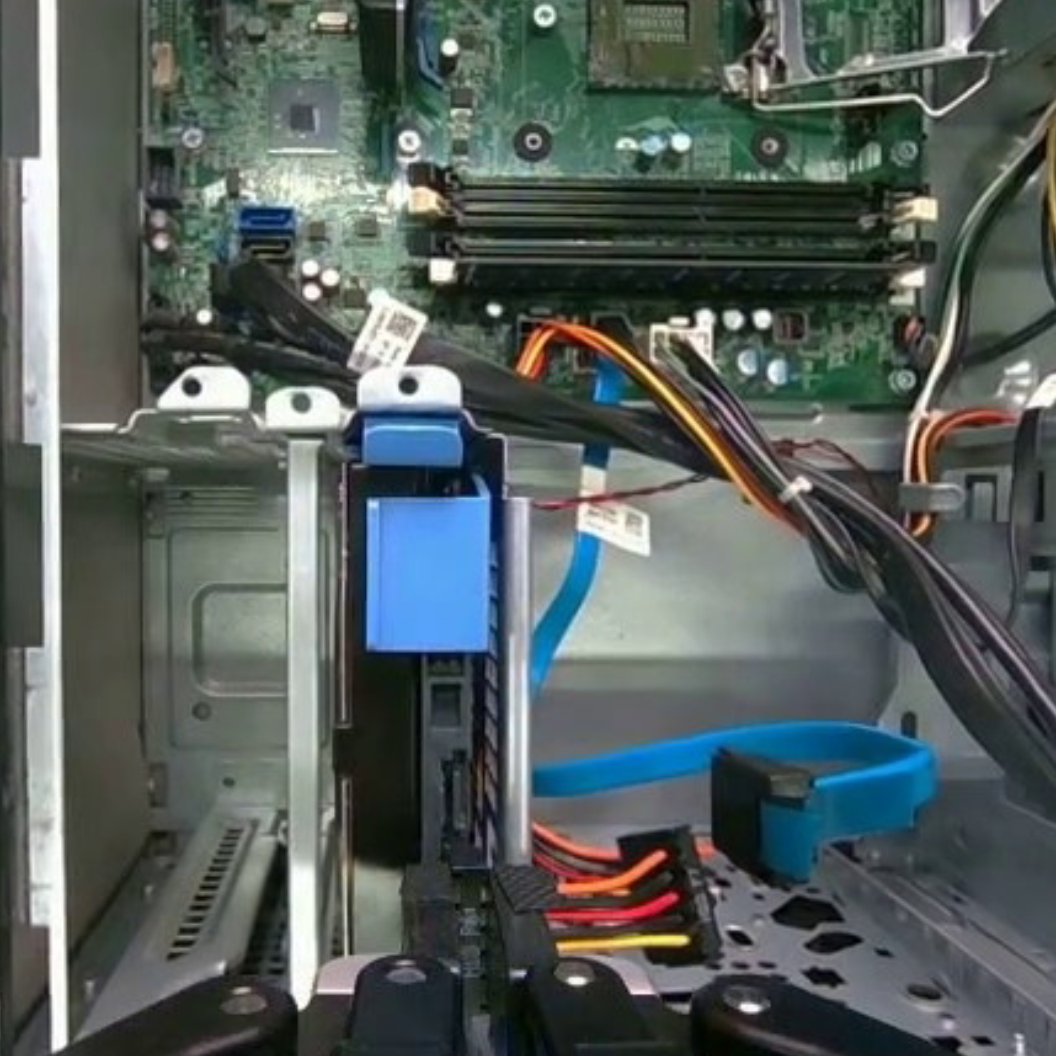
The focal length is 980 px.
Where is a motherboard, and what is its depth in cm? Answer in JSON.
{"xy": [496, 129], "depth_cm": 30.5}
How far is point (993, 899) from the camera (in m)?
0.28
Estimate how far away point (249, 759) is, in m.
0.32
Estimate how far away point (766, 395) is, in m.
0.31
